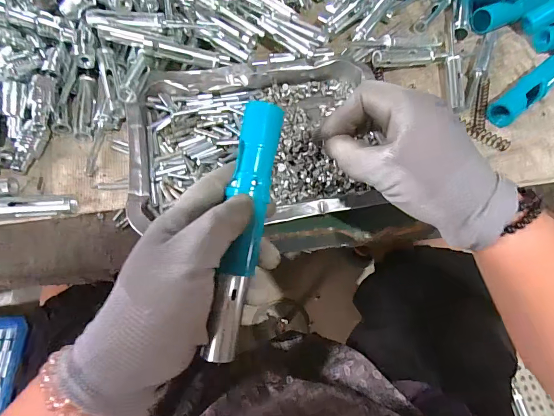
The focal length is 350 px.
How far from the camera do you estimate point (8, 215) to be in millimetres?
306

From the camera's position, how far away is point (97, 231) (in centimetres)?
31.6

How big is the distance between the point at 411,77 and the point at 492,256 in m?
0.245

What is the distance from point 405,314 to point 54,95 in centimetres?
45.1

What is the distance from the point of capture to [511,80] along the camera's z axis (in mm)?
424

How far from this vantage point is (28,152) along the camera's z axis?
32.6 cm

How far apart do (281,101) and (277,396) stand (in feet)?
1.081

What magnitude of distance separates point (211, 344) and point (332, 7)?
1.323 ft

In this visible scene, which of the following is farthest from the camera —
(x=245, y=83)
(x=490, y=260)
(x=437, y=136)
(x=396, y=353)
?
(x=396, y=353)

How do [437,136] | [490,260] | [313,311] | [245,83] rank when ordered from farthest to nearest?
[313,311] → [245,83] → [490,260] → [437,136]

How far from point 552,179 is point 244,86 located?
33.5 centimetres

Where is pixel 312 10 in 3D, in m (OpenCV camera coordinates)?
(0.046, -0.254, 0.451)

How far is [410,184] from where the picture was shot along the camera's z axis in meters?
0.234

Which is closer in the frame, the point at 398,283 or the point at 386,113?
the point at 386,113

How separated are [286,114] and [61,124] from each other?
22.4cm

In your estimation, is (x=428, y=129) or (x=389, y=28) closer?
(x=428, y=129)

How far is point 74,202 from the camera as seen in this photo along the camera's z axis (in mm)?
317

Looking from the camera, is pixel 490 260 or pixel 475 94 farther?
pixel 475 94

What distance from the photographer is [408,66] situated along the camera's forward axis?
414mm

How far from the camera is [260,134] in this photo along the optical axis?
246 millimetres

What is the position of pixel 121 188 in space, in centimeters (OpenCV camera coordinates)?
(-14.7, -1.9, 33.2)

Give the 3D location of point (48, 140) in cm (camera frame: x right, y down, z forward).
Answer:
(-22.4, -6.6, 34.5)

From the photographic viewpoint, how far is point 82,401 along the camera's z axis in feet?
0.578
